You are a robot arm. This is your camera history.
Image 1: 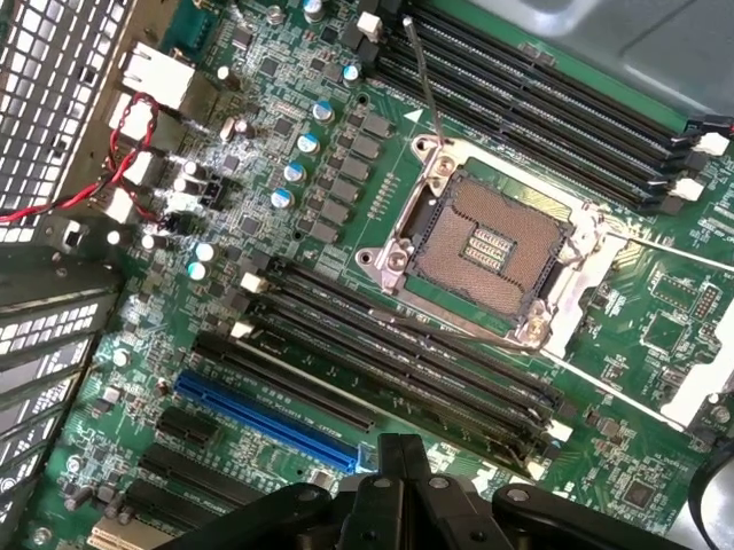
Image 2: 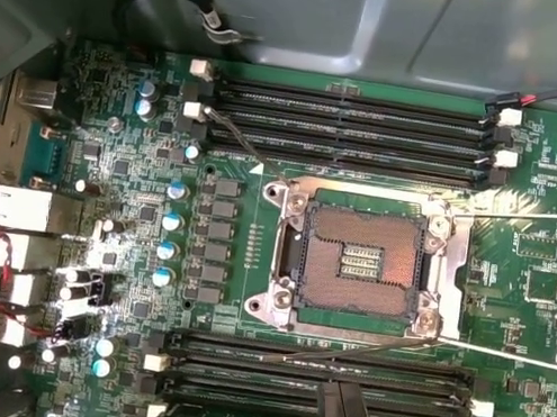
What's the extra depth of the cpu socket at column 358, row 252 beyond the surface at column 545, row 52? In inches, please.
Around 1.6 inches, I think.
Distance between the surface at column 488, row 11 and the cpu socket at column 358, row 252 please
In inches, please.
The distance is about 4.5 inches.
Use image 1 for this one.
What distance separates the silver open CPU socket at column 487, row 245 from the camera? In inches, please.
It's about 8.0 inches away.
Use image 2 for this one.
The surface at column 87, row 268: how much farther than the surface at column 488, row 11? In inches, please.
Just about 2.5 inches.
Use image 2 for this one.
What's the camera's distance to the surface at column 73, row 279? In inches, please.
It's about 8.1 inches away.
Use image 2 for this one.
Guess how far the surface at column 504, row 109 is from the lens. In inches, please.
I'd estimate 8.0 inches.
